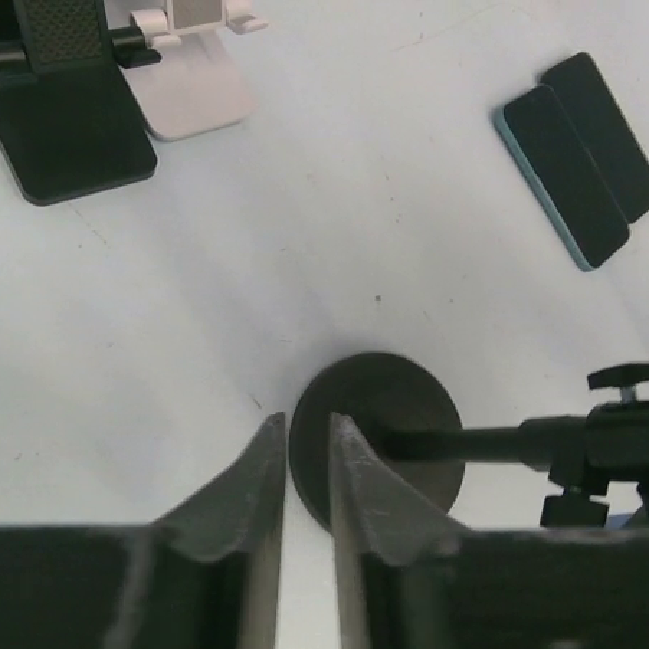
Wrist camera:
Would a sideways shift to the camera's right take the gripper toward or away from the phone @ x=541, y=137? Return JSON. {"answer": "toward"}
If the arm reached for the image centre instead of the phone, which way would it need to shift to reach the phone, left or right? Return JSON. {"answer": "right"}
